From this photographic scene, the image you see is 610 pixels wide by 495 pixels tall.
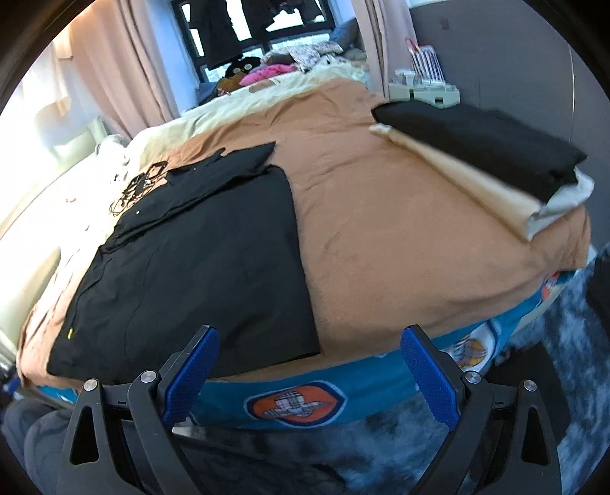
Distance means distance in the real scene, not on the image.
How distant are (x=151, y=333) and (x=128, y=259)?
245 mm

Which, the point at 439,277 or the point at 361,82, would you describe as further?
the point at 361,82

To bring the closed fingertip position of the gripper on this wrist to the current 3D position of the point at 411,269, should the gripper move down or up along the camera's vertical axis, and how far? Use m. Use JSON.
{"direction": "up", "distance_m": 0.027}

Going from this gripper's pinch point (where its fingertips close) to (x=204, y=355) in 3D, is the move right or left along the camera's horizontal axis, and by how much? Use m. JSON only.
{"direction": "left", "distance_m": 0.046}

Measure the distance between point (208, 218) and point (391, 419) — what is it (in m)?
0.57

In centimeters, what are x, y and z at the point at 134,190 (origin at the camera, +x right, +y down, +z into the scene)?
(-75.1, -30.1, 76.9)

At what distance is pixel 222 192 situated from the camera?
0.42 meters

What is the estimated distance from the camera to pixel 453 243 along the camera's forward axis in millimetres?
223

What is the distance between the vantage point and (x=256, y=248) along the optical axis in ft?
0.88

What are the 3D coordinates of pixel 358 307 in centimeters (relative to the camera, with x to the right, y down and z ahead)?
(4.6, 4.3, 20.6)

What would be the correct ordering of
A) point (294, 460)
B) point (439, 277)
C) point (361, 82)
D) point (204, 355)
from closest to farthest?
point (204, 355), point (439, 277), point (294, 460), point (361, 82)

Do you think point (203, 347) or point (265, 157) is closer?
point (203, 347)

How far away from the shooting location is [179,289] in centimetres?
25.2

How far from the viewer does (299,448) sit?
1.360 feet

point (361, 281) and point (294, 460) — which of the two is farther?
point (294, 460)

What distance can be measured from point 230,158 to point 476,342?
66.7 cm

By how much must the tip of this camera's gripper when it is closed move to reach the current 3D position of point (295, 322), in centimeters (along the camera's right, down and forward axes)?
(-1.2, 1.8, 6.7)

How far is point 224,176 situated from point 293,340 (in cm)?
40.5

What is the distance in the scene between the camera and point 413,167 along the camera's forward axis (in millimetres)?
334

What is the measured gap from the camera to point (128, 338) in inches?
8.40

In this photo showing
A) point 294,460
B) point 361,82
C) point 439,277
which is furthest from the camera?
point 361,82

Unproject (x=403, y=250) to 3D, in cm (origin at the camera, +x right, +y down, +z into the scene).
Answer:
(10.1, -1.0, 23.4)

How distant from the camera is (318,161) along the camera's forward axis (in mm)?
427

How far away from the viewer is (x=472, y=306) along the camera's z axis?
19.4cm

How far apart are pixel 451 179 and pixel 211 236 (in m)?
0.37

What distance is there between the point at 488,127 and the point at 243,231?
395 mm

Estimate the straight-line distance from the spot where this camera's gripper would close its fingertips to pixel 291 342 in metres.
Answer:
0.07
